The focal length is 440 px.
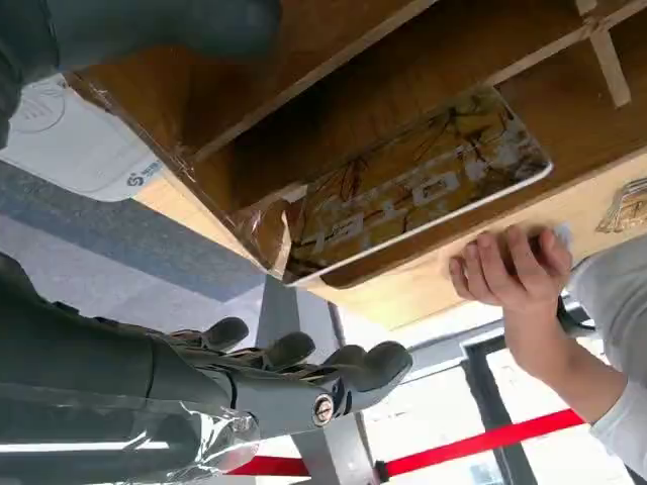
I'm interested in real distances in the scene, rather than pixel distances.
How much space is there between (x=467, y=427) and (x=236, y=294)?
234.8cm

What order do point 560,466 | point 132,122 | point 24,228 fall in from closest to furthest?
point 132,122, point 24,228, point 560,466

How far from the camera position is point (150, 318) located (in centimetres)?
207.5

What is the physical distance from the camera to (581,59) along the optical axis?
0.422ft

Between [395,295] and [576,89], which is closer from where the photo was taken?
[576,89]

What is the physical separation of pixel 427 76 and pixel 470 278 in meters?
0.376

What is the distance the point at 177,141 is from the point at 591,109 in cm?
11.7

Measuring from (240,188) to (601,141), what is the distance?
0.343 feet

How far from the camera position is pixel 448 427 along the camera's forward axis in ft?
11.478

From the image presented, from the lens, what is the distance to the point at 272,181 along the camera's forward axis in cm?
13.8

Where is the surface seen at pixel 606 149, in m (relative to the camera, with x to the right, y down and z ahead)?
(0.075, -0.025, 0.122)

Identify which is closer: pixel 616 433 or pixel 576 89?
pixel 576 89

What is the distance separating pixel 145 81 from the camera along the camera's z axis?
125 mm

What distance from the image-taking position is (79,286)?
1.727 m

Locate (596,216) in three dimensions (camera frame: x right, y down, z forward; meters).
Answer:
(0.280, -0.026, 0.468)

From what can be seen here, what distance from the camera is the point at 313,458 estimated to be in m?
1.143

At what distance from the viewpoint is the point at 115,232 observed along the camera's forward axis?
1.489m

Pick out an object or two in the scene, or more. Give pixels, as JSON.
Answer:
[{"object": "yellow-brown patterned card", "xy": [420, 187]}]
